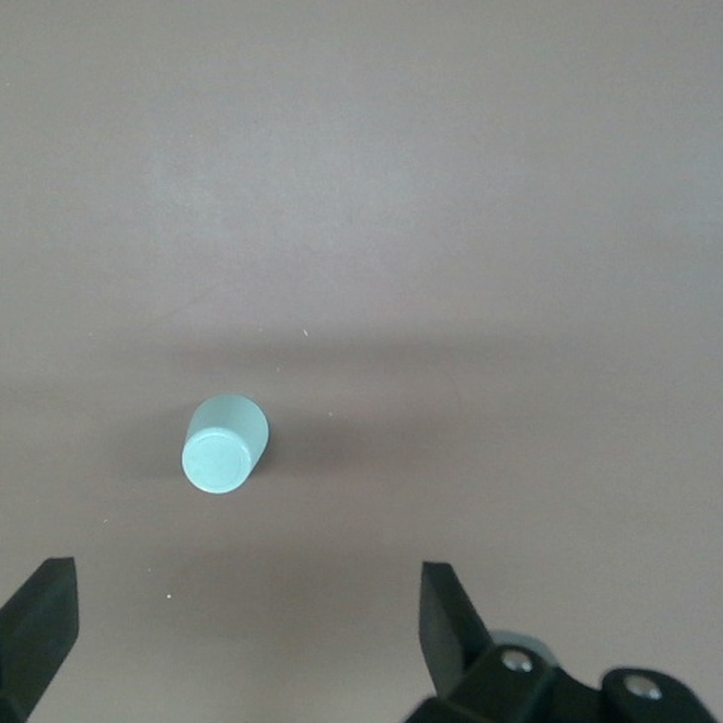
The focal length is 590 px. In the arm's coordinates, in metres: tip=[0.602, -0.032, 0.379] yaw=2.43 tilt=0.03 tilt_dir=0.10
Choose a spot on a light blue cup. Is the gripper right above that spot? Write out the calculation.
Light blue cup: pixel (226, 437)
Spot straight below the gripper: (287, 370)
Error right in the picture ≈ -0.047 m
Error up in the picture ≈ -0.040 m
Picture right, in the arm's axes = (cos(yaw), sin(yaw)) = (cos(2.43), sin(2.43)) = (-0.757, 0.653)
Picture up, in the arm's axes = (-sin(yaw), cos(yaw)) = (-0.653, -0.757)
Move = error right × picture right + error up × picture up = -0.047 × (-0.757, 0.653) + (-0.040) × (-0.653, -0.757) = (0.062, 0.000) m
New position = tip + move = (0.602, -0.032) + (0.062, 0.000) = (0.664, -0.032) m
Distance to move = √(0.062² + 0.000²) = 0.062 m
Lined up (within 0.02 m)? 0.062 ≥ 0.02, so no
